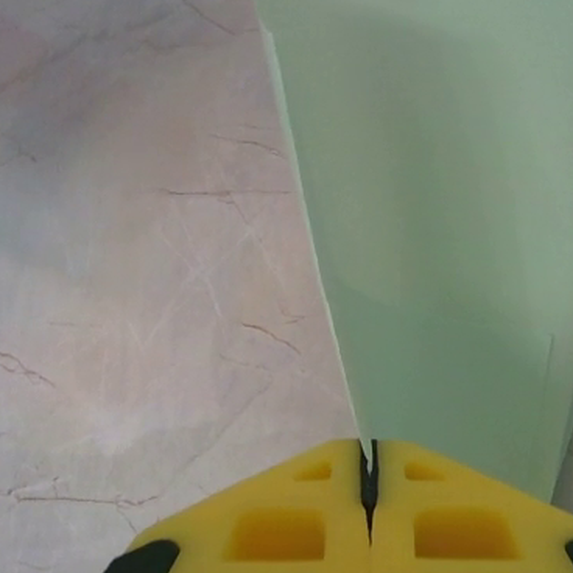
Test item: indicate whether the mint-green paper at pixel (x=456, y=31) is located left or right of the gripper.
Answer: To reach the mint-green paper at pixel (x=456, y=31), the hand has to go right.
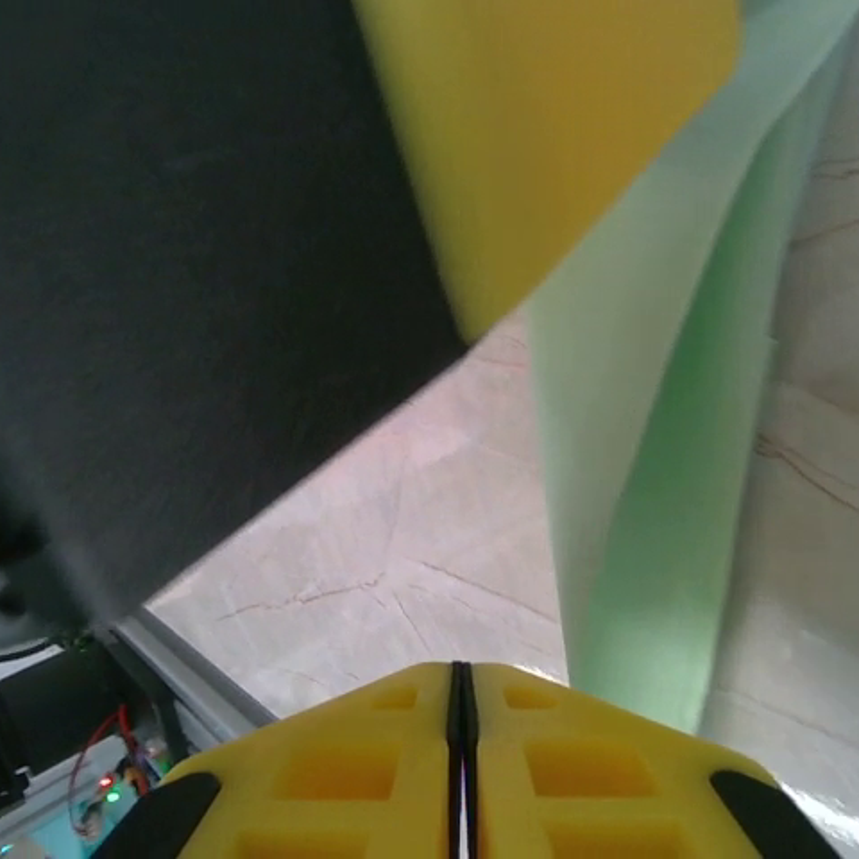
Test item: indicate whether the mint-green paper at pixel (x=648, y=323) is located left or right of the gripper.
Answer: To reach the mint-green paper at pixel (x=648, y=323), the hand has to go right.
